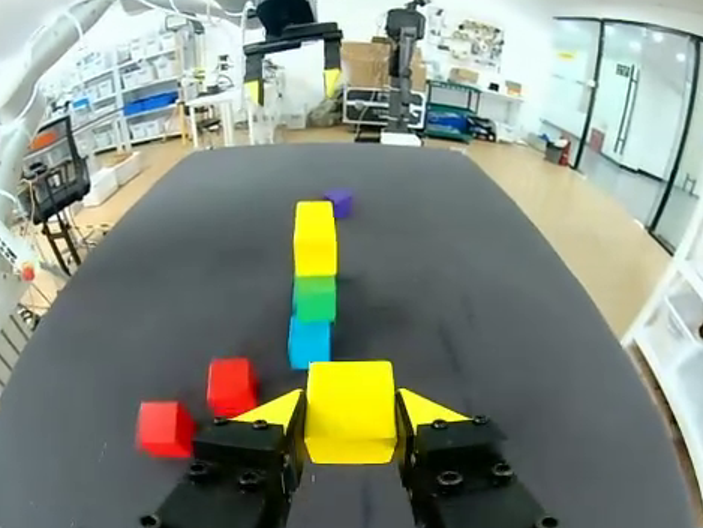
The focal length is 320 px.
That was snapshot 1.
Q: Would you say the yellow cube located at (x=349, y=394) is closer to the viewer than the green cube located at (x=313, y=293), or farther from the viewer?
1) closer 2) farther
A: 1)
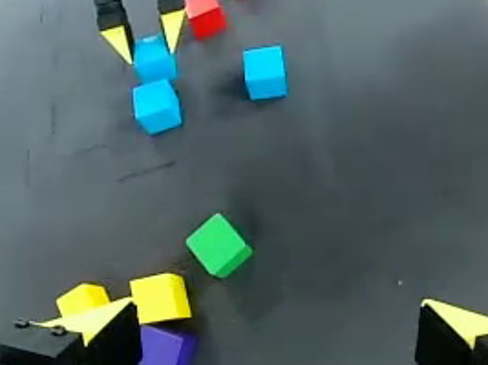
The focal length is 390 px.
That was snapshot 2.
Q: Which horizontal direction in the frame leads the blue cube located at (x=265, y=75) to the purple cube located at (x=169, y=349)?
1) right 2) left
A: 2)
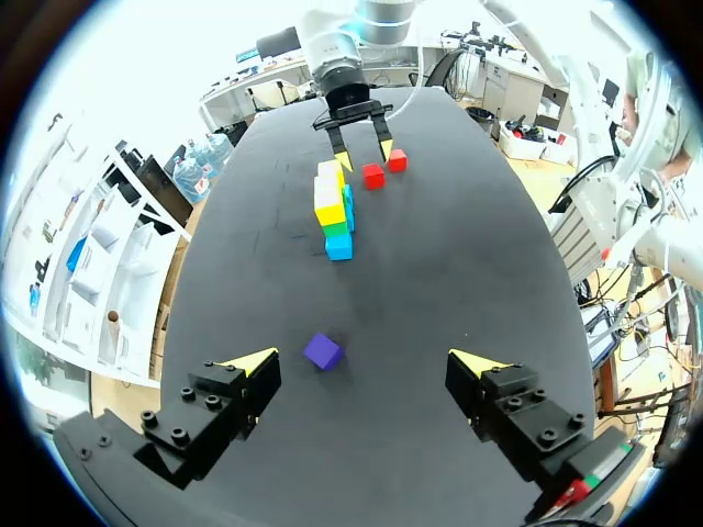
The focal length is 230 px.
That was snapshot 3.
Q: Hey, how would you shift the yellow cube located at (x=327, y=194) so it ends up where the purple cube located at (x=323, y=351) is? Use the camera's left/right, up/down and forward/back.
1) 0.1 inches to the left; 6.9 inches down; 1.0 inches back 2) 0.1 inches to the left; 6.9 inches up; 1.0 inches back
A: 1)
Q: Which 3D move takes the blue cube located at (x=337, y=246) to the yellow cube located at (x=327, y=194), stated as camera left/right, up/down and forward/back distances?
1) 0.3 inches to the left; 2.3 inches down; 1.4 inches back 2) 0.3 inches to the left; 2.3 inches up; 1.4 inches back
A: 2)
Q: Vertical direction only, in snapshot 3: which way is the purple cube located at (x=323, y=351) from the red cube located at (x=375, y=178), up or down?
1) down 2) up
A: 1)
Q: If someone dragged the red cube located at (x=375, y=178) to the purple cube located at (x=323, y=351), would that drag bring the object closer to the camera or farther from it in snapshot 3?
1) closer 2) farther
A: 1)
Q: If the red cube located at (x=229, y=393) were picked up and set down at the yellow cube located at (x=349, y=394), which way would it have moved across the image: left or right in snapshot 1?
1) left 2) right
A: 2)
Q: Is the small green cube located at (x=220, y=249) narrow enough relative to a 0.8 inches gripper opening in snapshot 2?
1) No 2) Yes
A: 1)
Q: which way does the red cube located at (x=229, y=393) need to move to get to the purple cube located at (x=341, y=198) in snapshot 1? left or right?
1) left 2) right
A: 2)
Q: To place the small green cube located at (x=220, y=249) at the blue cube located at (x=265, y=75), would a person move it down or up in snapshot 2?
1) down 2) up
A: 2)
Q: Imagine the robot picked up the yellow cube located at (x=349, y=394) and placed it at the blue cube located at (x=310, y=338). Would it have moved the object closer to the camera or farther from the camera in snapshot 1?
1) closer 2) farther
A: 2)
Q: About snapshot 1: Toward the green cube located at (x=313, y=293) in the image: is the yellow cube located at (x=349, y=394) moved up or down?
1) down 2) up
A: 2)
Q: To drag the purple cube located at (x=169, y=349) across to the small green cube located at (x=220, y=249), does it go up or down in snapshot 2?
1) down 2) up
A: 2)
